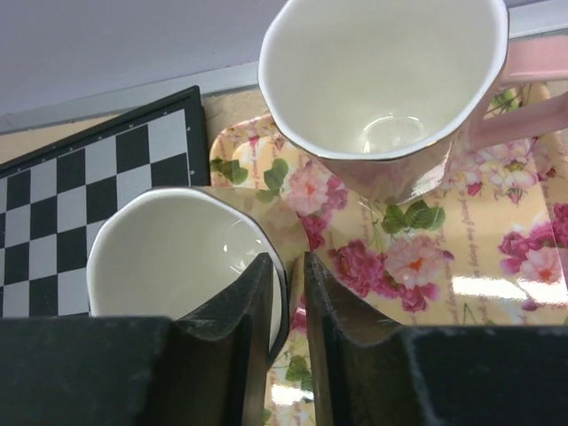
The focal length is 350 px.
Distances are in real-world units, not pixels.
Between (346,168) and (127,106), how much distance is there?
28.8cm

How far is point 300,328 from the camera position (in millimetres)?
229

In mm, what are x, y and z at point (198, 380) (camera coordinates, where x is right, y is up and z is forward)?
(-11, -20, 42)

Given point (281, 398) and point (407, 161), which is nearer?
point (407, 161)

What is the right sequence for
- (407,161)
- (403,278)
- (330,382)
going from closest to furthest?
(330,382), (407,161), (403,278)

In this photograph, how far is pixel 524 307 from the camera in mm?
186

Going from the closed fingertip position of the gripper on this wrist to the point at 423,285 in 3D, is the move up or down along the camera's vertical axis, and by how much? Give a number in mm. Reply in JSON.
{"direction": "down", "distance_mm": 21}

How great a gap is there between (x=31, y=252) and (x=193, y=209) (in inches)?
9.64

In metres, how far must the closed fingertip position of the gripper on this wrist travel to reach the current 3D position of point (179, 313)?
0.063

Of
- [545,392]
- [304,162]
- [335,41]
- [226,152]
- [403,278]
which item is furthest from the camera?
[226,152]

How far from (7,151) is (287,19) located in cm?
39.6

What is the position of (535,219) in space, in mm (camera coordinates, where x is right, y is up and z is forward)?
(134, -1, 190)

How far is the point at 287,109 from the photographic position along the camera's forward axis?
134 mm

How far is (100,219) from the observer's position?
0.938 feet

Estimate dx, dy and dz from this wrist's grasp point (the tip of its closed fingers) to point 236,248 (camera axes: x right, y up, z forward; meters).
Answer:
(-0.031, 0.000, 0.056)

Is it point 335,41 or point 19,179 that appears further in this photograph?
point 19,179

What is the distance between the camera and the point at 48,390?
3.0cm

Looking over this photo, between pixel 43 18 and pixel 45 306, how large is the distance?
0.755ft

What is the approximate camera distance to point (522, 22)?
0.222 metres

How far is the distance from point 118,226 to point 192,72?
226mm

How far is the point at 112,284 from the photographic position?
0.141 meters

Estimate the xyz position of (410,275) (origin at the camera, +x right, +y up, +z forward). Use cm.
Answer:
(7.1, -3.4, 20.8)

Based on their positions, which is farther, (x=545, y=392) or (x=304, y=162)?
(x=304, y=162)

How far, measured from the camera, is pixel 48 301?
29.6 cm

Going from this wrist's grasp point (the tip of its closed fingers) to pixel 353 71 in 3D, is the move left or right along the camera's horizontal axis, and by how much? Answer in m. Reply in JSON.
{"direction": "right", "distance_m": 0.030}

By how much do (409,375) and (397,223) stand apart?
0.193 metres

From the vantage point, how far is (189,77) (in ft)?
1.016
